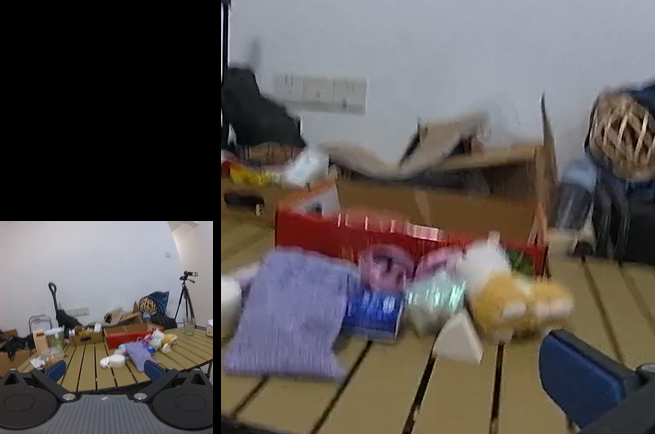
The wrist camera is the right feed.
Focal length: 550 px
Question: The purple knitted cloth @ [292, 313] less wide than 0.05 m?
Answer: No.

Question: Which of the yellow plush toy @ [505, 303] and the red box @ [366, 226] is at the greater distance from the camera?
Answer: The red box is more distant.

